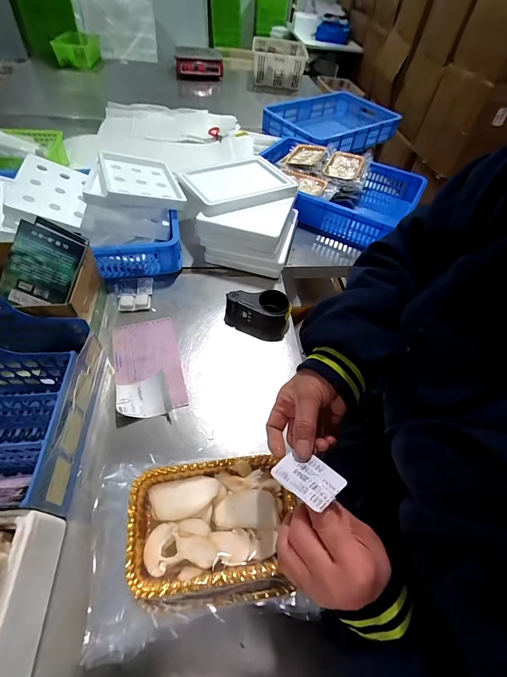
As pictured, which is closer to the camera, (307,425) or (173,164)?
(307,425)

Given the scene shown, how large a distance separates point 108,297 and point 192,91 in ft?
4.800

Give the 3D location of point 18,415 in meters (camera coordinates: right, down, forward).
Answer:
(-0.411, 0.135, 0.529)

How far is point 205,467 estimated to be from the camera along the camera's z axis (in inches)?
14.75

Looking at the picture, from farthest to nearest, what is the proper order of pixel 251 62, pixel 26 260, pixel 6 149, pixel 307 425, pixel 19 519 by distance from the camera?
pixel 251 62, pixel 6 149, pixel 26 260, pixel 19 519, pixel 307 425

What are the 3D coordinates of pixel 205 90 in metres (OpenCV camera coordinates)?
(-0.253, -1.311, 1.603)

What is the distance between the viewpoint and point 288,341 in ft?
2.433

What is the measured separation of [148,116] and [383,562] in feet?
5.599

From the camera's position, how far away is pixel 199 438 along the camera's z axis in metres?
0.595

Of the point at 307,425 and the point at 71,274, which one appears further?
the point at 71,274

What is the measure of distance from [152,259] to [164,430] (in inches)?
17.55

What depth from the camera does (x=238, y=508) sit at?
35.8 cm

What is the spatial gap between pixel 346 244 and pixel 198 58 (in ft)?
4.426

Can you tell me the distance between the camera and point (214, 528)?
348mm

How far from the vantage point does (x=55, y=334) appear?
0.612 m

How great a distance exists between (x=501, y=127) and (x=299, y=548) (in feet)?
7.350

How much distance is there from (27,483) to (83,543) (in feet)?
0.544

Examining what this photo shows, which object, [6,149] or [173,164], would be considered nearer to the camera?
[6,149]

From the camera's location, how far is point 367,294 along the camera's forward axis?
1.055 ft

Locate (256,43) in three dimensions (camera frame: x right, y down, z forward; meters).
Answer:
(0.013, -1.518, 1.560)

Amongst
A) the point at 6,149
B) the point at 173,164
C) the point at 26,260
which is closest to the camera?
the point at 26,260

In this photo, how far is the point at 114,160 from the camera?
33.37 inches

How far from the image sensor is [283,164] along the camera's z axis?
1.058 meters
